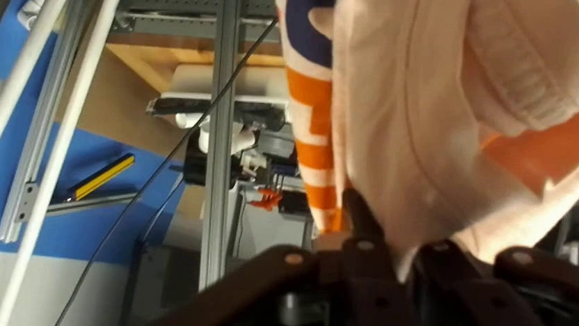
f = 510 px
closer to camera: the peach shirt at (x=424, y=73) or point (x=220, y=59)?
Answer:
The peach shirt at (x=424, y=73)
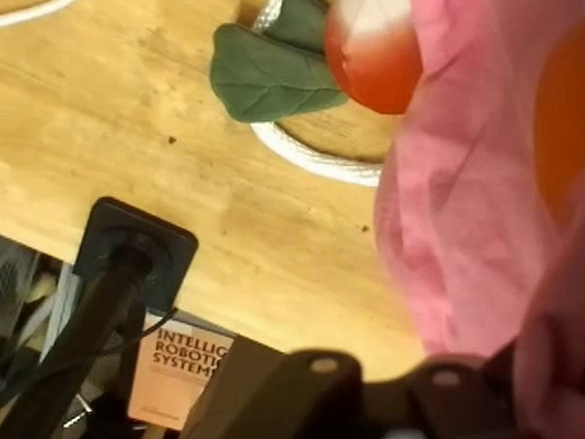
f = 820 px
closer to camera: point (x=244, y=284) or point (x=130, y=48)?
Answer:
Point (x=130, y=48)
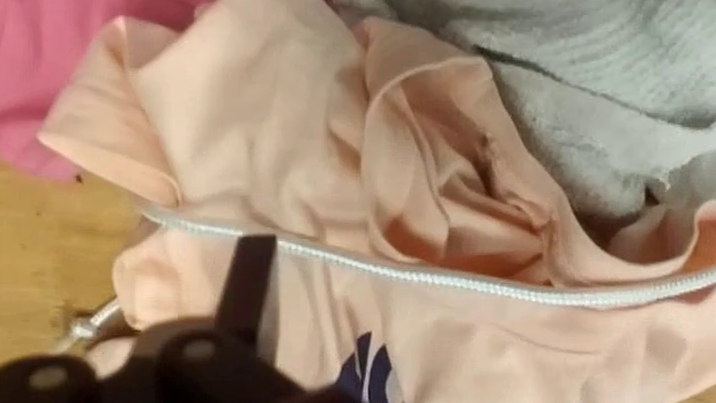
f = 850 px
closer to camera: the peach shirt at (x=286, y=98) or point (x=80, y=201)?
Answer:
The peach shirt at (x=286, y=98)
